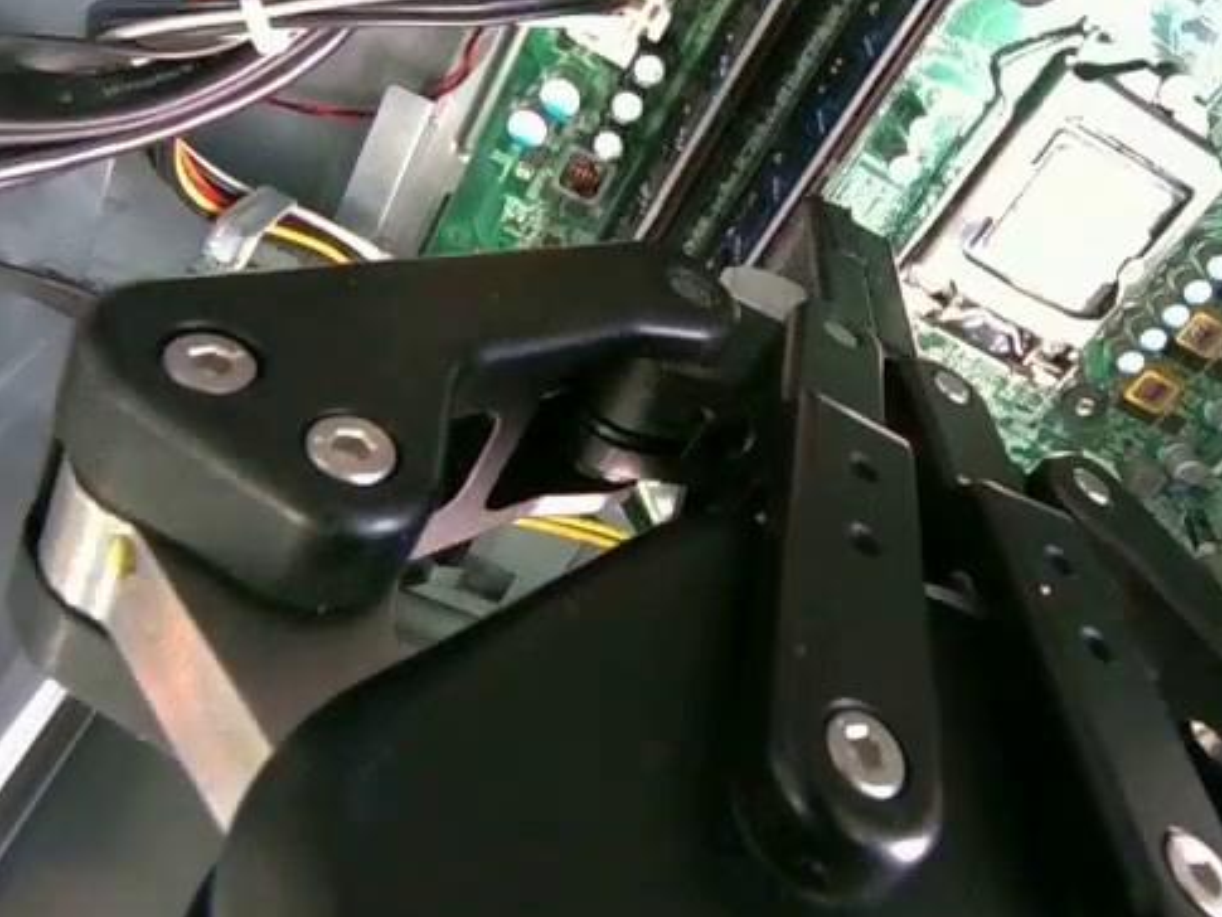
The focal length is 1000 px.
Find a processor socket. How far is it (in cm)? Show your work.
Pixel: (1089, 185)
Edge pixels: (978, 345), (1141, 102)
Size in the image = sqrt((1141 - 978)**2 + (345 - 102)**2) = 293 px
True size ~ 6.4 cm
Distance from the camera = focal length * true size / size in the image = 1000 * 6.4 / 293 = 21.8 cm
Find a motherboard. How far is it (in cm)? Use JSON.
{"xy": [1177, 79], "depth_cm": 20.1}
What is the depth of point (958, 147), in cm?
21.0
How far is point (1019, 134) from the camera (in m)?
0.21
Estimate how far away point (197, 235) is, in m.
0.20
